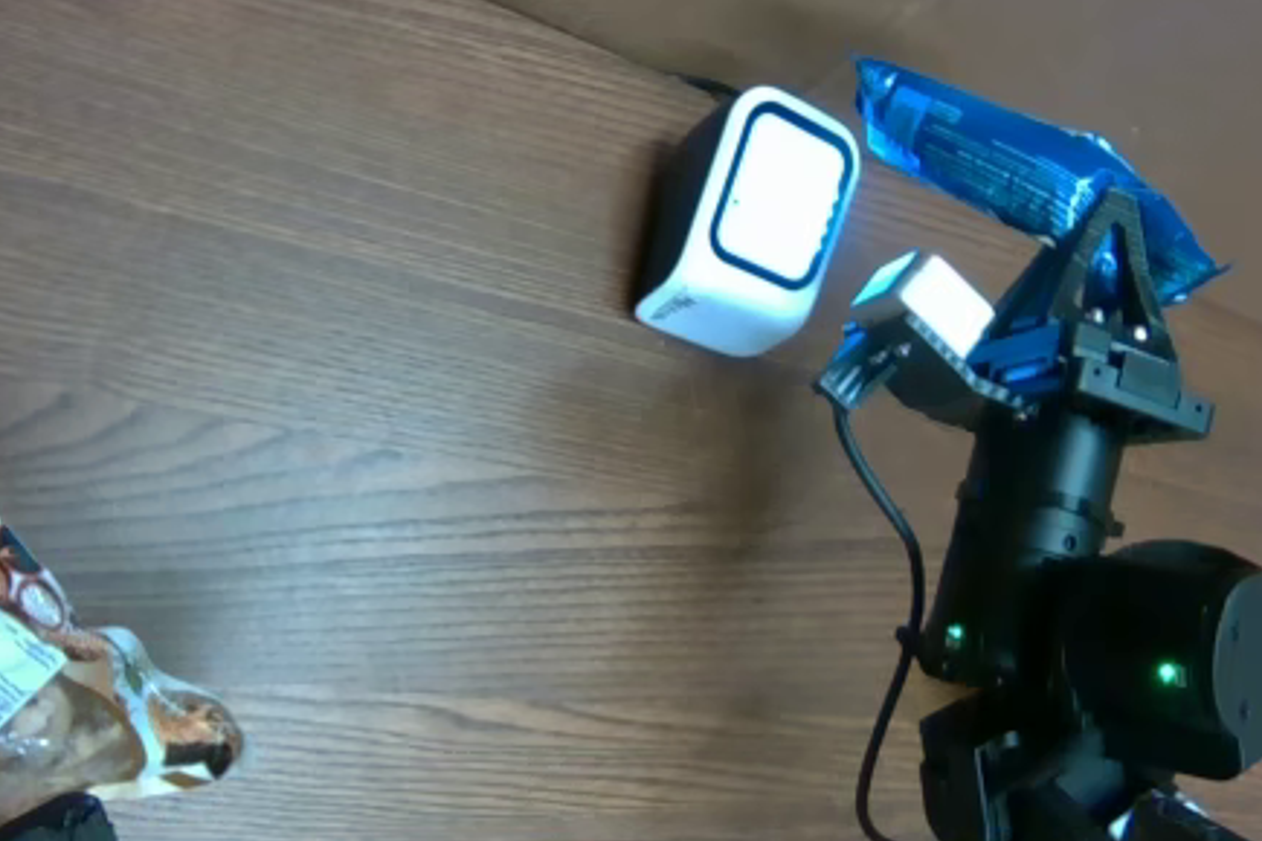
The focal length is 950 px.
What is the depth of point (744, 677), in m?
0.565
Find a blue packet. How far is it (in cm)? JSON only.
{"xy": [1031, 169], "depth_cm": 40.2}
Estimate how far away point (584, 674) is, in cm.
51.5
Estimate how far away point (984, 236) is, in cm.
69.3
